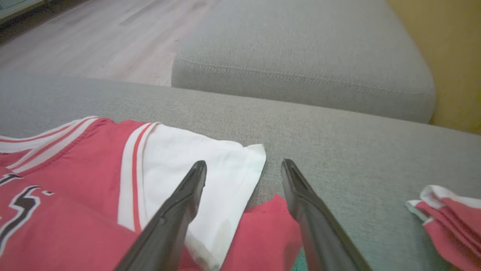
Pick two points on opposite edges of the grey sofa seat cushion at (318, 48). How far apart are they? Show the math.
Physical span ≈ 49.6 cm
Edges: (194, 31), (426, 64)
Span in the image = √((426 - 194)² + (64 - 31)²) = 234 px
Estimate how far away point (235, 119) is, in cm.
21.8
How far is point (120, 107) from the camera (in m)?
0.239
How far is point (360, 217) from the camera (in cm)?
14.2
